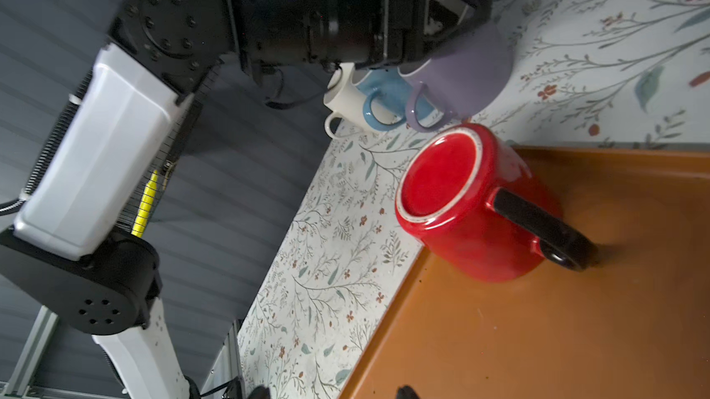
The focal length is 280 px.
Input: Should I tell a person facing the camera to turn to their right from the blue mug at x=382, y=84 to find the black handle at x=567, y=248?
Output: No.
Input: Would nudging the camera leftward bring the black handle closer to the middle of the view?
Output: No.
Input: If the purple mug at x=465, y=75 and the black handle swapped places, would the purple mug at x=465, y=75 end up farther from the camera than it is now?
Output: No.
Input: Scanning the photo bottom row first and moving up, which gets encountered earlier, the red mug at x=473, y=203 or the blue mug at x=382, y=84?
Output: The red mug.
Input: Suppose both were swapped for identical balls at the same spots. Which ball would appear tinier, the purple mug at x=465, y=75 or the red mug at x=473, y=203?
Output: The purple mug.
Input: Suppose the lens is sharp at the distance of the black handle. Is the blue mug at x=382, y=84 blurry from being in front of the focus or behind the focus?
Output: Behind the focus.
